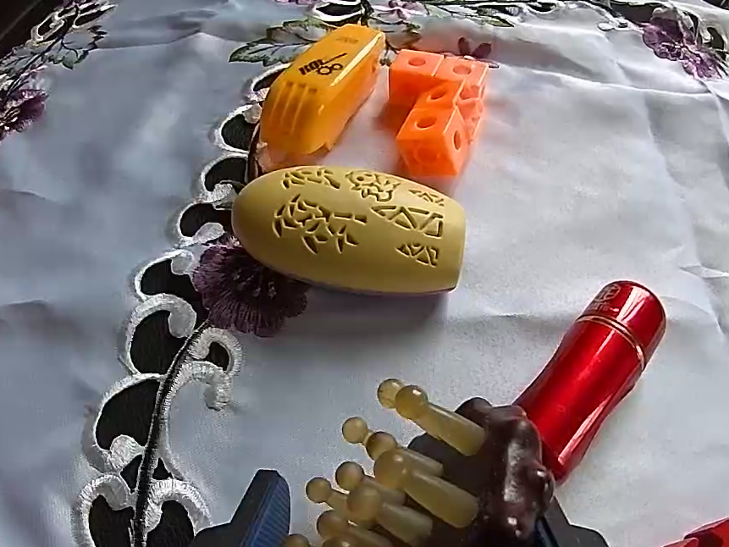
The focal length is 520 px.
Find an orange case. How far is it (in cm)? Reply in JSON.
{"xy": [325, 90], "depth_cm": 17.5}
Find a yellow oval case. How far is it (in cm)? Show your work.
Location: (355, 229)
Endpoints: (232, 217), (465, 242)
Apparent span = sqrt((465 - 232)^2 + (242 - 217)^2) = 234 px
Actual span ≈ 7.3 cm
Distance from the camera = focal length * actual span / apparent span = 520 * 7.3 / 234 = 16.2 cm
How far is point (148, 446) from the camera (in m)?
0.141
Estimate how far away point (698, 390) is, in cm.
16.2
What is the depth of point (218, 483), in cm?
13.9
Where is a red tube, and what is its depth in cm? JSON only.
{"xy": [592, 373], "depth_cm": 13.8}
